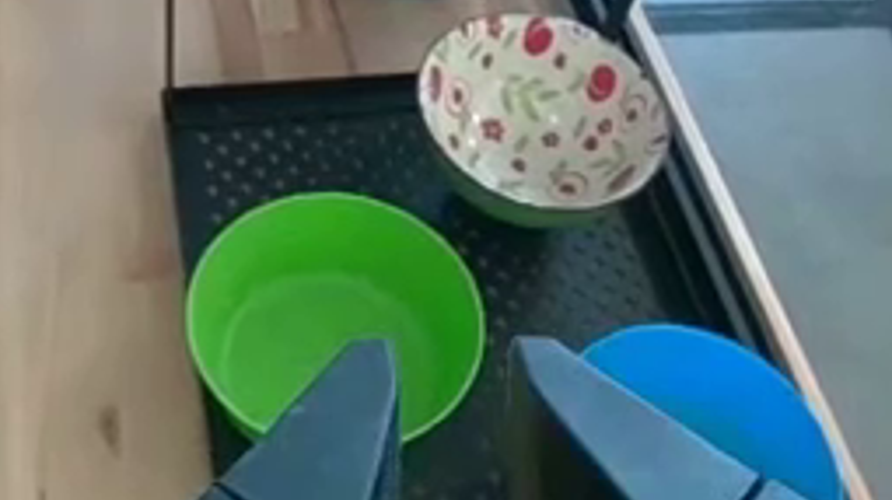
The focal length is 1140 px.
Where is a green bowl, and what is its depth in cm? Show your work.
Position in the image: (323, 270)
Opposite edges: (187, 316), (484, 316)
Size in the image = 484 - 187 = 297 px
True size: about 11.9 cm
Depth = focal length * true size / size in the image = 1140 * 11.9 / 297 = 45.7 cm
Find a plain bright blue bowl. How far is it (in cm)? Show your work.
Position in the image: (690, 372)
Opposite edges: (625, 329), (839, 468)
Size in the image = sqrt((839 - 625)^2 + (468 - 329)^2) = 255 px
True size: about 9.5 cm
Depth = focal length * true size / size in the image = 1140 * 9.5 / 255 = 42.5 cm
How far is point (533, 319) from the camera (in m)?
0.520
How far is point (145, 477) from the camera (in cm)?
45.4
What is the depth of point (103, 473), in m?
0.452
